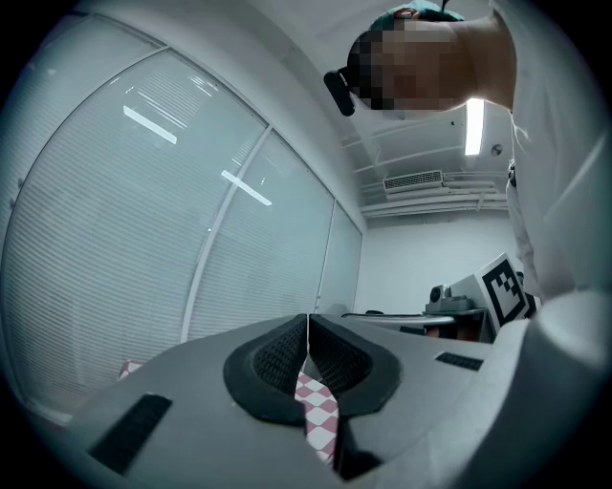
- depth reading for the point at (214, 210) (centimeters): 69
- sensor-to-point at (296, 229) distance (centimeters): 118
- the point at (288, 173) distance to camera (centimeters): 112
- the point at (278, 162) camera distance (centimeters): 104
